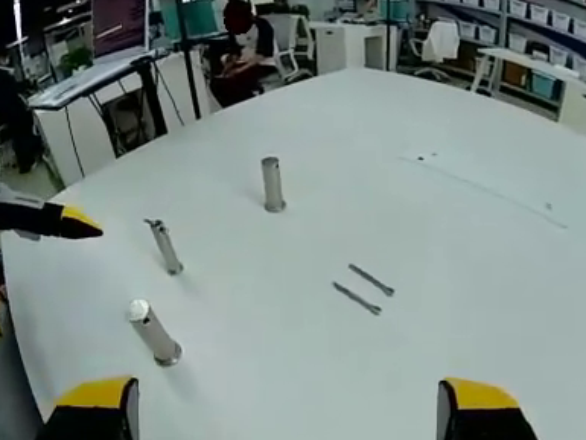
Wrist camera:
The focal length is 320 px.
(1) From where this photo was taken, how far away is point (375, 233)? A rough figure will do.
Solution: approx. 35 cm
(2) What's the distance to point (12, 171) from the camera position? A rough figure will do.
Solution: approx. 282 cm
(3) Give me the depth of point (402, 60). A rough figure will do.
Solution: approx. 382 cm
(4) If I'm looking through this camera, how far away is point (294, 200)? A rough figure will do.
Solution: approx. 41 cm
